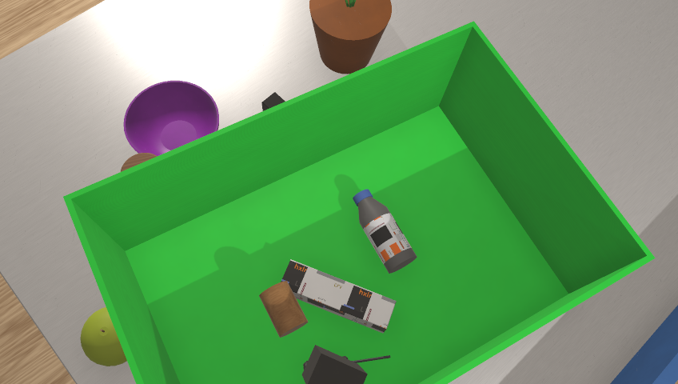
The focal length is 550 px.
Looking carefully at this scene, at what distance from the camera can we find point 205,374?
79.8 cm

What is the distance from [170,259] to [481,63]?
559 millimetres

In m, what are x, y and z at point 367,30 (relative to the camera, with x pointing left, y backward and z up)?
(-0.046, -0.903, 0.264)

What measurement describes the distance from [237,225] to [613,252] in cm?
54.9

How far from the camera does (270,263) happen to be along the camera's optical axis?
0.87 metres

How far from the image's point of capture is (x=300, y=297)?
2.714 ft

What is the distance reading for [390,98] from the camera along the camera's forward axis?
2.851 feet

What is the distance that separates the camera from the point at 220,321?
0.83 m

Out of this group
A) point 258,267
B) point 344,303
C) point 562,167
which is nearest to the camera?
point 562,167

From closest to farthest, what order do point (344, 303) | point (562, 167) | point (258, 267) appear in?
1. point (562, 167)
2. point (344, 303)
3. point (258, 267)

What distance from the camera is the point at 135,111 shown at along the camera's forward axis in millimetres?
914

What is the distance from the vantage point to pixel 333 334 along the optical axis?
0.83 m

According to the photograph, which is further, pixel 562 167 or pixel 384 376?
pixel 384 376

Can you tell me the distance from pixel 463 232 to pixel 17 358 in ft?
4.16

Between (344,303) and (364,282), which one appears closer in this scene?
(344,303)

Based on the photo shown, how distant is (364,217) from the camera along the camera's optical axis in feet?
2.82

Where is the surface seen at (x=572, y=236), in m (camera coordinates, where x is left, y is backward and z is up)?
(-0.338, -0.801, -0.064)

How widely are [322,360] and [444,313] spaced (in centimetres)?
22.9

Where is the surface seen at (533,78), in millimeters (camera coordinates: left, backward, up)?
(-365, -1037, 214)

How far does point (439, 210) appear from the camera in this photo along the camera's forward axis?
3.014 ft

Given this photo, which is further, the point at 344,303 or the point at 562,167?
the point at 344,303

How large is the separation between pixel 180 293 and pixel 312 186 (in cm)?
26.9

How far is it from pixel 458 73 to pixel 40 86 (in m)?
0.72
